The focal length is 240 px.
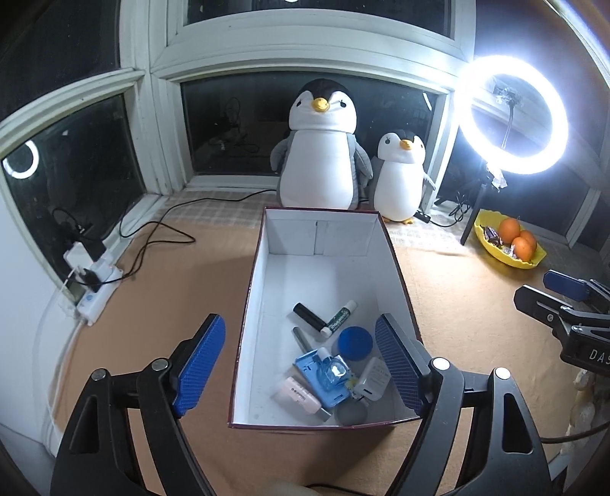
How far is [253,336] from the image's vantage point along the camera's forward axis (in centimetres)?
28.4

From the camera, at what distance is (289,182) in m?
0.47

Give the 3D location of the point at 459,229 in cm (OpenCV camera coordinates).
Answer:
(42.2, -6.6, 52.3)

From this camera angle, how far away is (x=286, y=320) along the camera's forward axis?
1.099ft

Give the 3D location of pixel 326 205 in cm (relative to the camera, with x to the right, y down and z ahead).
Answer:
(5.1, -9.8, 46.8)

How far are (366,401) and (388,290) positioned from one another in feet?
0.50

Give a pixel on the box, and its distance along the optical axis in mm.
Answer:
(324,244), 417 mm

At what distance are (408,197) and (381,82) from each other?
27.2 centimetres

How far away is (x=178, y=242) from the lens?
1.414 ft

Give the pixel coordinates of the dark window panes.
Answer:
(266, 129)

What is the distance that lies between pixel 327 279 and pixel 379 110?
40.7 cm

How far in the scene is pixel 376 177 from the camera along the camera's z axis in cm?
47.5

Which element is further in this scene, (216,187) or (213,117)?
(216,187)

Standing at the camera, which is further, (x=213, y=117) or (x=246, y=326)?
(x=213, y=117)

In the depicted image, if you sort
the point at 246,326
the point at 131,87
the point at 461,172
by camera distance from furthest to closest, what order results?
the point at 461,172, the point at 131,87, the point at 246,326

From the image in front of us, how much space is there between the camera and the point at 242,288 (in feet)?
1.23

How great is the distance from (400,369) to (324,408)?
212mm

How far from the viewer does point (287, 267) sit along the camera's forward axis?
1.343 ft

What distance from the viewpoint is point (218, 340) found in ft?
0.33
